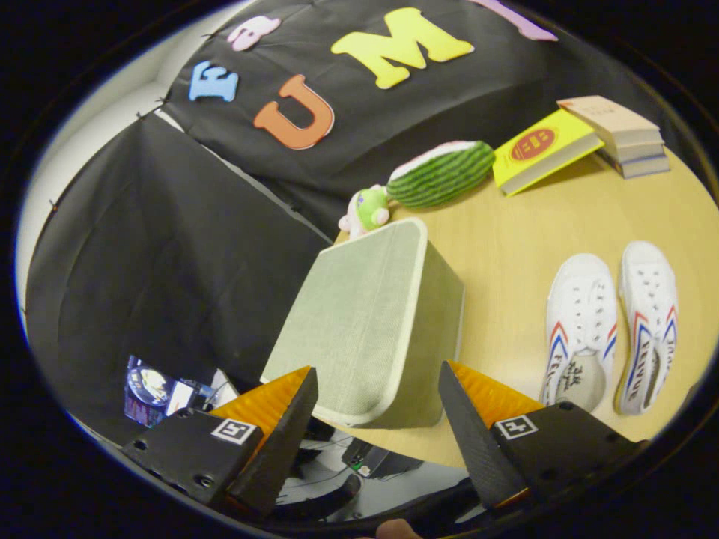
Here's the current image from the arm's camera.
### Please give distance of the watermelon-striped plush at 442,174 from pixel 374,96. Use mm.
387 millimeters

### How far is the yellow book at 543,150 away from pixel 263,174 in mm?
976 millimeters

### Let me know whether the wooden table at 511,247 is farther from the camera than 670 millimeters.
no

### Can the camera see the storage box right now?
yes

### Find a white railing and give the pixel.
I don't see a white railing.

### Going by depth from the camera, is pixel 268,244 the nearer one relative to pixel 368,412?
no

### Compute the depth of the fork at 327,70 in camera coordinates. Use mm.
The camera can't see the fork from here.

